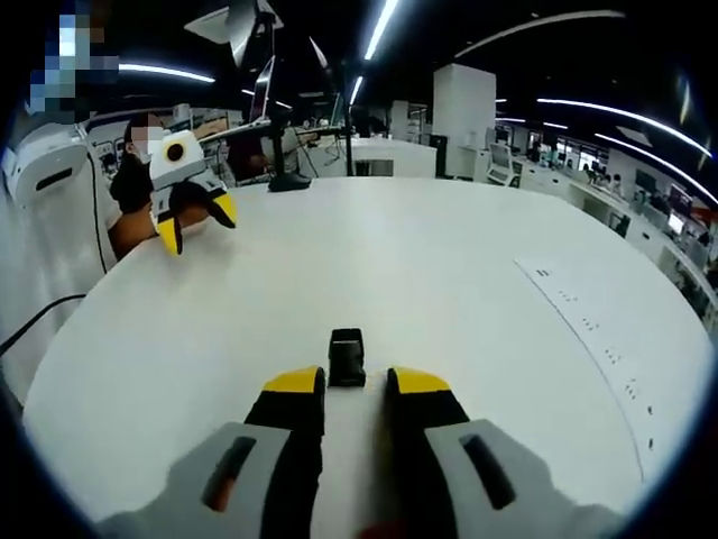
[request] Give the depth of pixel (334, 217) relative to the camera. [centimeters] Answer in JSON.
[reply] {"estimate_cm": 35.7}
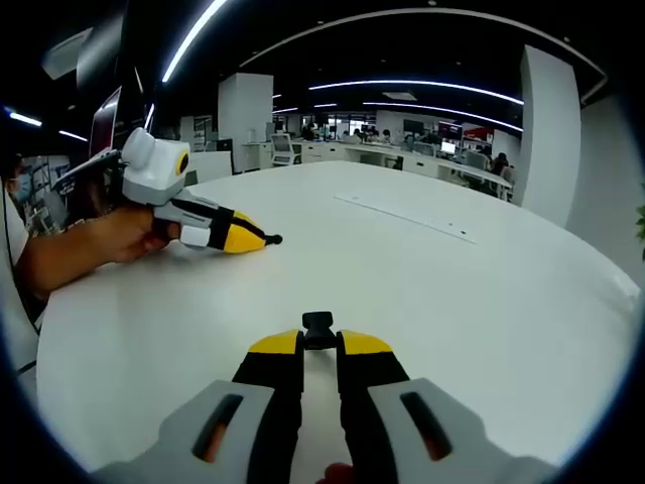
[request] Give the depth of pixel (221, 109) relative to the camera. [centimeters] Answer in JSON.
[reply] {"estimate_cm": 407.1}
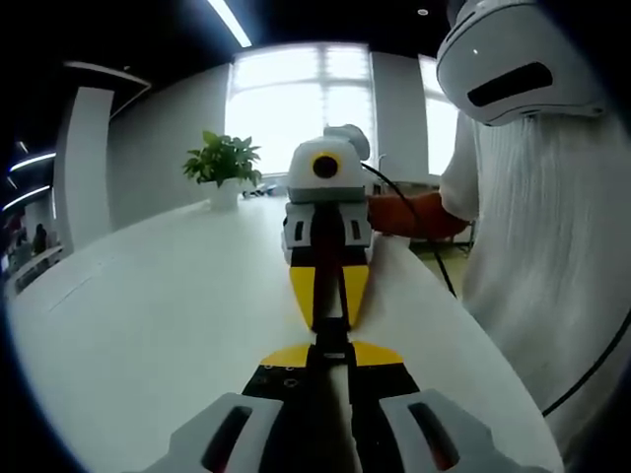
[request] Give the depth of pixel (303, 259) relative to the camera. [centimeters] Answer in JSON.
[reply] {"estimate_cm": 17.7}
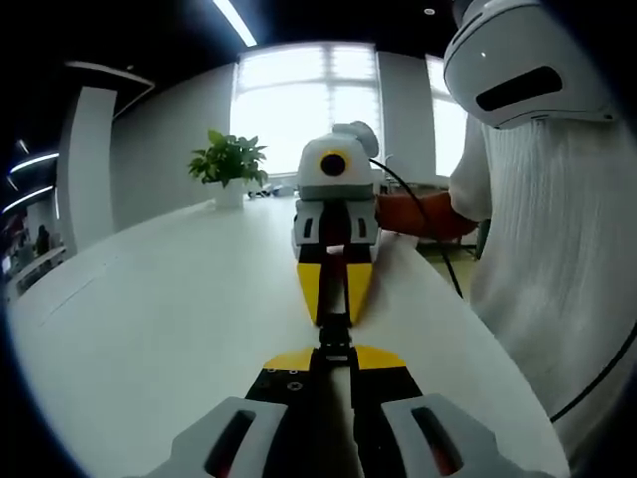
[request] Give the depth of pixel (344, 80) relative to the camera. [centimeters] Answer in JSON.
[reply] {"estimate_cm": 190.1}
